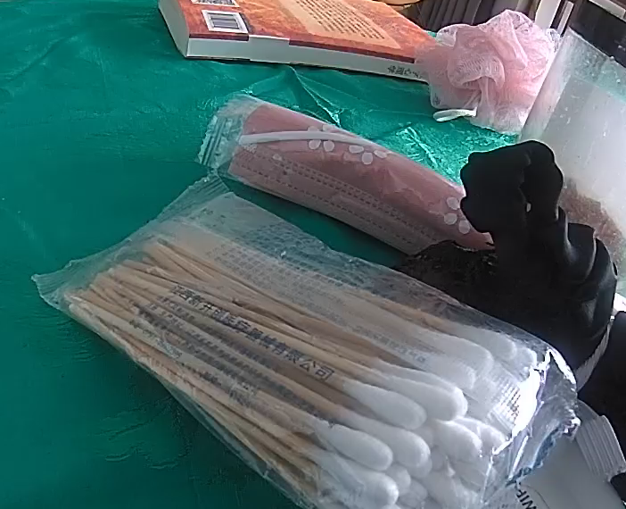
> What's the distance from my viewpoint to the point at (94, 90)?
A: 41.9 centimeters
B: 28.3 centimeters
C: 62.0 centimeters
B
> What's the distance from my viewpoint to the point at (598, 195)?
A: 4.2 centimeters
B: 9.1 centimeters
C: 1.9 centimeters
D: 19.8 centimeters
D
> What's the distance from my viewpoint to the point at (289, 6)?
A: 41.1 centimeters
B: 5.2 centimeters
C: 20.7 centimeters
D: 10.4 centimeters
A
> What's the distance from my viewpoint to the point at (264, 324)?
A: 4.1 centimeters
B: 13.2 centimeters
C: 7.3 centimeters
D: 23.8 centimeters
B
> What's the distance from my viewpoint to the point at (47, 164)?
A: 15.2 centimeters
B: 21.7 centimeters
C: 30.9 centimeters
D: 43.9 centimeters
B
> What's the distance from my viewpoint to the point at (433, 15)?
A: 434.2 centimeters
B: 172.7 centimeters
C: 273.9 centimeters
D: 688.5 centimeters
C
